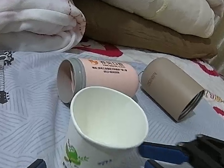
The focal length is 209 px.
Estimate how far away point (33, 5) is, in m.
0.298
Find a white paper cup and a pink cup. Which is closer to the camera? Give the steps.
White paper cup: at (91, 148), depth ~ 15.0 cm
Pink cup: at (99, 79), depth ~ 26.1 cm
Comparison: 15.0 < 26.1
Closer: white paper cup
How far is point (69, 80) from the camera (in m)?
0.276
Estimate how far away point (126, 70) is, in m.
0.291
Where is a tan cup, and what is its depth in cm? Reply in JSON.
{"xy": [172, 90], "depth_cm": 32.6}
